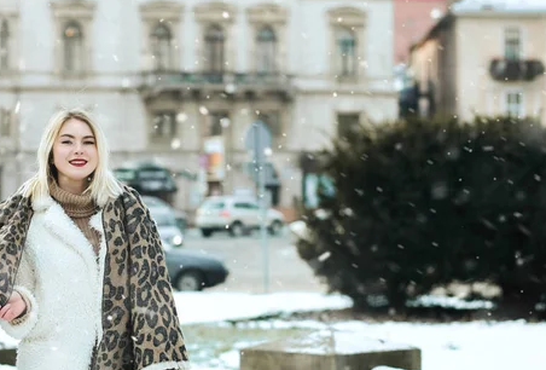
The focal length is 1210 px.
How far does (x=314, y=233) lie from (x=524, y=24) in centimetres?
4393

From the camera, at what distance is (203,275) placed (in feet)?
60.8

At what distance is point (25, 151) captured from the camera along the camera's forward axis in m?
54.6

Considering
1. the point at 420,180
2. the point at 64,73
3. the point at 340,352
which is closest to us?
the point at 340,352

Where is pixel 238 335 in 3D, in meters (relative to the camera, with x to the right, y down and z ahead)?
(-0.32, 1.39, 11.15)

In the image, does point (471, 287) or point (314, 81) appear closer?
point (471, 287)

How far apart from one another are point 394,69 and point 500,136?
47.0 metres

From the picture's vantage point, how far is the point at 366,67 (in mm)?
57454

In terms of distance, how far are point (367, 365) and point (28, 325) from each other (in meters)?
2.88

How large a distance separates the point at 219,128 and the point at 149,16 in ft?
20.0

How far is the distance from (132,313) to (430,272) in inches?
324

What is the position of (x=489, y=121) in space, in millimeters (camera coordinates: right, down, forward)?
(2188, -640, 12244)

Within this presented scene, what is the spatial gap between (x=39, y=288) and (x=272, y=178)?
1548 cm

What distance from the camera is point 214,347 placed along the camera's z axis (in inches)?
396

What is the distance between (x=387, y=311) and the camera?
1236 cm

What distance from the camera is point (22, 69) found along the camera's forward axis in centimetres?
5499

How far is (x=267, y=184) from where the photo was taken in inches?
746

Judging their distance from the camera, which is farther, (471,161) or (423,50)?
(423,50)

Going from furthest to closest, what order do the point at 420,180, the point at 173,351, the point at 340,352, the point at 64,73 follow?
1. the point at 64,73
2. the point at 420,180
3. the point at 340,352
4. the point at 173,351

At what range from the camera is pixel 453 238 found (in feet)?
38.8

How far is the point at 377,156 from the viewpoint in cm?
1207

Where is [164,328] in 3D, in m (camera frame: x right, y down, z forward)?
(-0.35, 0.47, 3.94)

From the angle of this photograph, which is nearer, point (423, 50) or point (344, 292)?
point (344, 292)
